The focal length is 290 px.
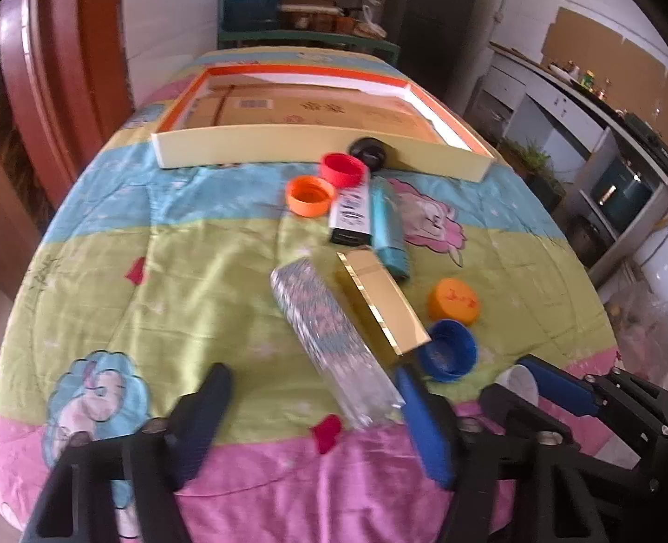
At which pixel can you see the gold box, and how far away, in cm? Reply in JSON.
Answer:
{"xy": [383, 299], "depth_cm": 13.1}

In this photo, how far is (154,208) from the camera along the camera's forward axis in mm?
163

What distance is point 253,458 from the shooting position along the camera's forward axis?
0.094m

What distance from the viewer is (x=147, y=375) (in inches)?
4.07

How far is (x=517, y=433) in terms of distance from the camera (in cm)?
9.1

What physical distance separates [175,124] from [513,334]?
31.2cm

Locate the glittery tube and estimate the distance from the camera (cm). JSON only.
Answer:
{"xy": [334, 340], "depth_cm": 11.4}

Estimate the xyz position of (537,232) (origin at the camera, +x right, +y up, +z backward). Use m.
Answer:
(0.204, 0.042, -0.233)

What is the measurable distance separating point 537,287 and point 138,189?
31.6 cm

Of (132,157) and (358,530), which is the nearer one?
(358,530)

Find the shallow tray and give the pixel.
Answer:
(320,148)

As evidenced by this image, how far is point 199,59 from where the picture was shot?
47.8cm

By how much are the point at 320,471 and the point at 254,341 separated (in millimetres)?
65

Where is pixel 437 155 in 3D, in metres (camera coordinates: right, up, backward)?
(0.092, 0.102, -0.227)

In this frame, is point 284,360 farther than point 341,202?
No

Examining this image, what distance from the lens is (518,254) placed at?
0.203 m

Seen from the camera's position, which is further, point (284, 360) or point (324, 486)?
point (284, 360)

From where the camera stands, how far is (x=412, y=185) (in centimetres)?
22.2

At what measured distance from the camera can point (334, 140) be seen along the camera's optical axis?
0.670 ft

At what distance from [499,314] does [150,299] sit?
0.669 ft
